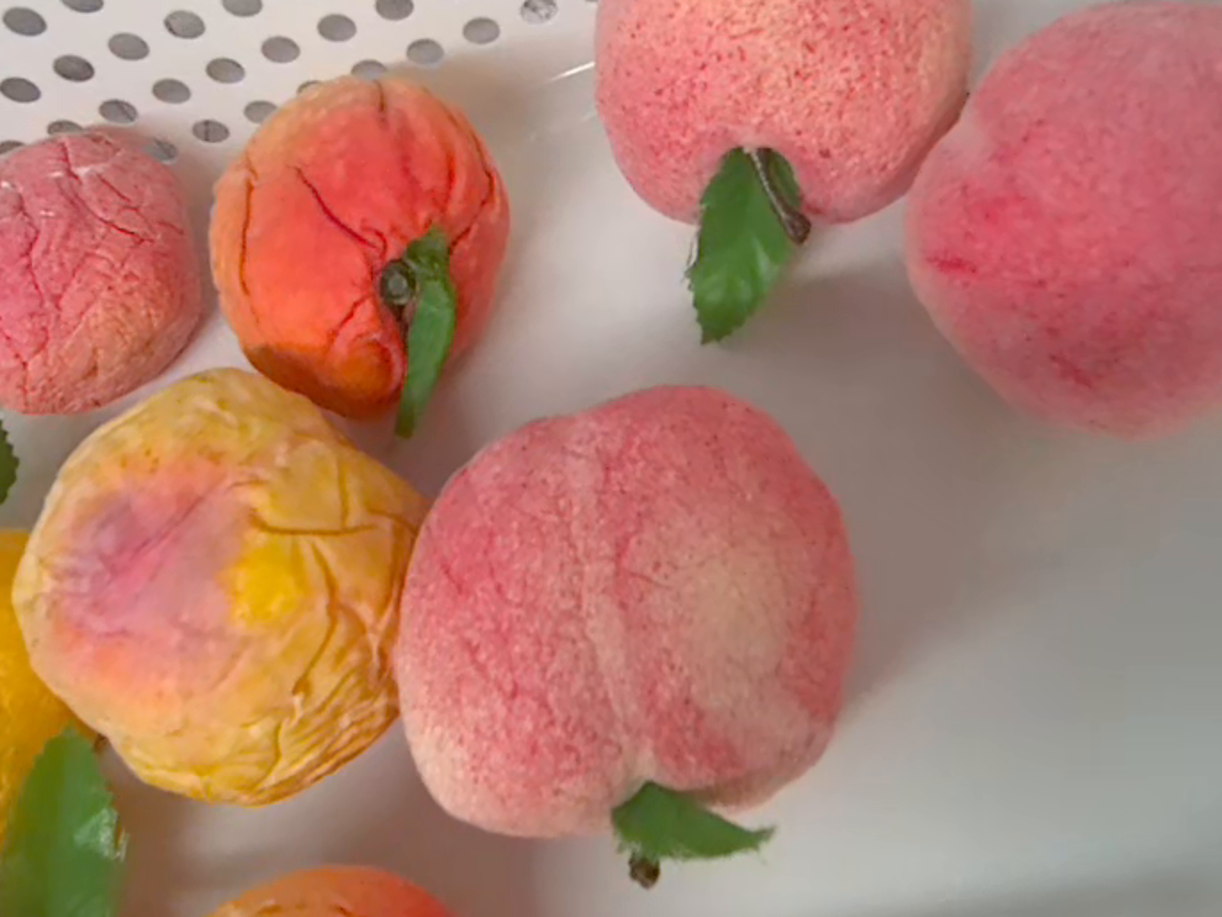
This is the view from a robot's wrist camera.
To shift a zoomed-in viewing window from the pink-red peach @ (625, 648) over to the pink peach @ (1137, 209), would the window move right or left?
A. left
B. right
B. right

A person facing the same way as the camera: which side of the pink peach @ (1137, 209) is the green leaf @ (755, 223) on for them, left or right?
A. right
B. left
B. left

